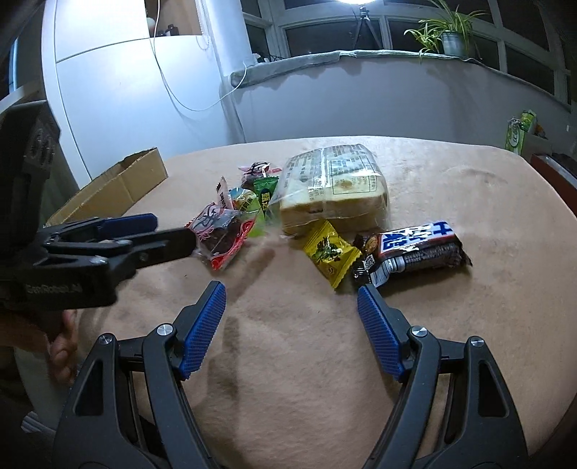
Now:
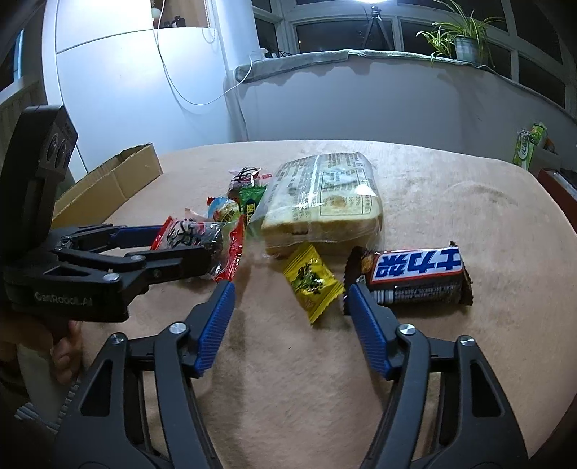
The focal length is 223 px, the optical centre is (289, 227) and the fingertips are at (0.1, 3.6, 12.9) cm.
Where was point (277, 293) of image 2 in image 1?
[299, 266]
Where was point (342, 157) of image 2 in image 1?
[345, 148]
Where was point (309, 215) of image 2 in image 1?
[324, 194]
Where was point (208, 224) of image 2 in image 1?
[226, 211]
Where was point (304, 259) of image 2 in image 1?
[321, 234]
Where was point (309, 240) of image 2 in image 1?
[325, 217]
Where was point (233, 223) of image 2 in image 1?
[251, 210]
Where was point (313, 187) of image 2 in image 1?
[324, 171]
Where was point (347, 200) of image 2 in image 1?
[355, 180]
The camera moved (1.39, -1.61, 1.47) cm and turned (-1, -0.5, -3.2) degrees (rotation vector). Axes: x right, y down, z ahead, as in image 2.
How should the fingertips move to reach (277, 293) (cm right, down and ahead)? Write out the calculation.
Same point in image 1: (299, 266)
Lens distortion: small
Without the rotation = (299, 266) rotated by (1, 0.5, 3.2) degrees = (299, 263)
Disparity in y = 263 - 293 = -30 px
Pixels from centre = 263 - 227 = 36 px
Depth = (focal length · move down - pixels from centre · move ahead) / disparity = (223 · (-1.61) - 36 · 1.47) / (-30) = (-359.03 - 52.92) / (-30) = -411.95 / (-30) = 13.7 cm
Right of the camera ≈ -0.8 cm
Down from the camera ≈ 4.2 cm
From the fingertips = (right, down, depth) - fingertips = (-0.8, 4.2, 13.7) - (0.1, 3.6, 12.9) = (-0.9, 0.6, 0.8) cm
Between the fingers? maybe
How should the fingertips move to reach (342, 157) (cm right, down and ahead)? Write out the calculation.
Same point in image 1: (345, 148)
Lens distortion: too large to triangulate
Depth by eye ≈ 18.8 cm
Right of the camera ≈ 4.7 cm
Down from the camera ≈ -6.3 cm
From the fingertips = (right, down, depth) - fingertips = (4.7, -6.3, 18.8) - (0.1, 3.6, 12.9) = (4.6, -9.9, 5.9) cm
Between the fingers? no
